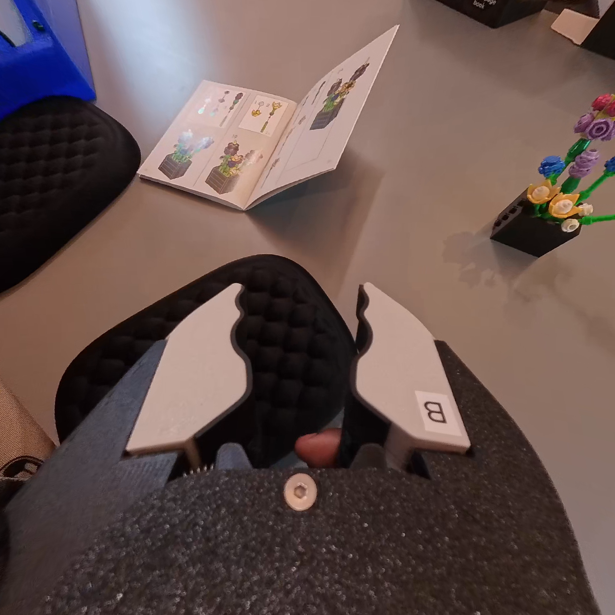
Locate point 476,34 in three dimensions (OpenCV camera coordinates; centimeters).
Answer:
(16.6, -26.7, 26.5)

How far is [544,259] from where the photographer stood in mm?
198

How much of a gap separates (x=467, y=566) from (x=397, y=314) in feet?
0.239

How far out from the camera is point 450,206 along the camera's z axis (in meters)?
0.213

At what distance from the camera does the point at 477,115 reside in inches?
9.34

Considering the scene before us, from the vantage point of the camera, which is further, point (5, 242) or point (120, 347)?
point (5, 242)

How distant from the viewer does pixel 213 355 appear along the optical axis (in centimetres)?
8.5

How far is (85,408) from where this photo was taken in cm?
16.1

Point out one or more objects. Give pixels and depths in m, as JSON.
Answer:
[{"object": "black box", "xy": [537, 235], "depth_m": 0.182}, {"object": "open instruction booklet", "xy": [262, 141], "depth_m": 0.233}, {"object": "grey table", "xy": [420, 260], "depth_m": 0.202}]

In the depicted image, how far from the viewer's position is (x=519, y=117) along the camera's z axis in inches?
9.24

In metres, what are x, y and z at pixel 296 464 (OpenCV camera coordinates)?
(-0.007, 0.094, 0.165)

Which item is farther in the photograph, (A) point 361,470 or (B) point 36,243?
(B) point 36,243

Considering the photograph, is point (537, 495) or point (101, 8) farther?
point (101, 8)

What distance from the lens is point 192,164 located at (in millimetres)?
228

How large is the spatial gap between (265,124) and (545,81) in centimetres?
25.6

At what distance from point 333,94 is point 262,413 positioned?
0.699 ft

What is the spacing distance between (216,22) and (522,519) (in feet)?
1.427

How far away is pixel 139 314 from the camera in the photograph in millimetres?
177
